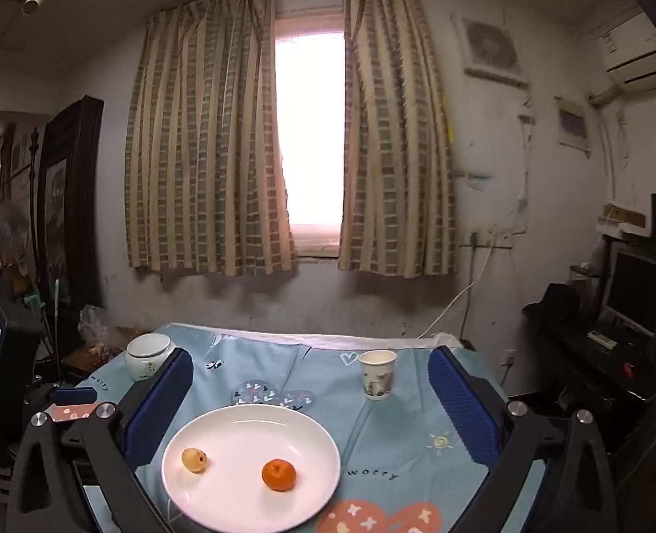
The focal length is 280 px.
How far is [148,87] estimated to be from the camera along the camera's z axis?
97.2 centimetres

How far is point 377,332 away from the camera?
47.50 inches

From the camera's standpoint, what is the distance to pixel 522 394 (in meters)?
1.176

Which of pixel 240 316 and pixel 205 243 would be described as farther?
pixel 240 316

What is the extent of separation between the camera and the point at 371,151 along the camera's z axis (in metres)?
0.926

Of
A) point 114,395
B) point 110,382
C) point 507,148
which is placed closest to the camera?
point 114,395

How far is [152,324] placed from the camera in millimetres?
1306

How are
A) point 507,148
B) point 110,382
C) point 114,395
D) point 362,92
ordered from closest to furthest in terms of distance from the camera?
1. point 114,395
2. point 110,382
3. point 362,92
4. point 507,148

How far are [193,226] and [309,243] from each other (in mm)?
528

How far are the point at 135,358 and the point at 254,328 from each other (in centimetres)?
79.7

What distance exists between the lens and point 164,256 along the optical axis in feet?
3.765

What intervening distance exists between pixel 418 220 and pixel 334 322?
1.878 feet

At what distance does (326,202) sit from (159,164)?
790 mm

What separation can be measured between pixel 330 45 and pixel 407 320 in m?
1.242

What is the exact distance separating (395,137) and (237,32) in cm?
84.7

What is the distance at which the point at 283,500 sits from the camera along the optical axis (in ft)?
0.875

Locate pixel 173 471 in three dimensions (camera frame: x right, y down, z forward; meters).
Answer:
(-0.213, 0.288, 0.271)

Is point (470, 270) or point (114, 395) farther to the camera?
point (470, 270)

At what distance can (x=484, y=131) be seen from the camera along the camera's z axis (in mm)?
963

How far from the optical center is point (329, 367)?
0.597 m

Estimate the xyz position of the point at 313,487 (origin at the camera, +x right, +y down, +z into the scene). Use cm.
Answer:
(-1.5, 29.4, 28.9)

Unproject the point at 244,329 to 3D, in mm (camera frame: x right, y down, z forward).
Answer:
(-394, 298, 1264)
